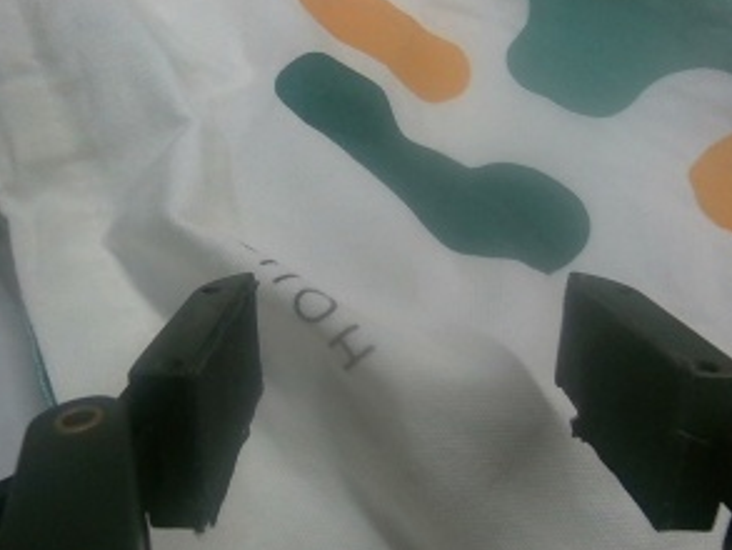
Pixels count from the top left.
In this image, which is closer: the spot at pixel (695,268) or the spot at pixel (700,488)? the spot at pixel (700,488)
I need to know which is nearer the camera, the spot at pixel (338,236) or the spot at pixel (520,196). the spot at pixel (338,236)
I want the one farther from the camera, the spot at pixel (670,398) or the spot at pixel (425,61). the spot at pixel (425,61)
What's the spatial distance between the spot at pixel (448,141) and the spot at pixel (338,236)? 9.7 cm
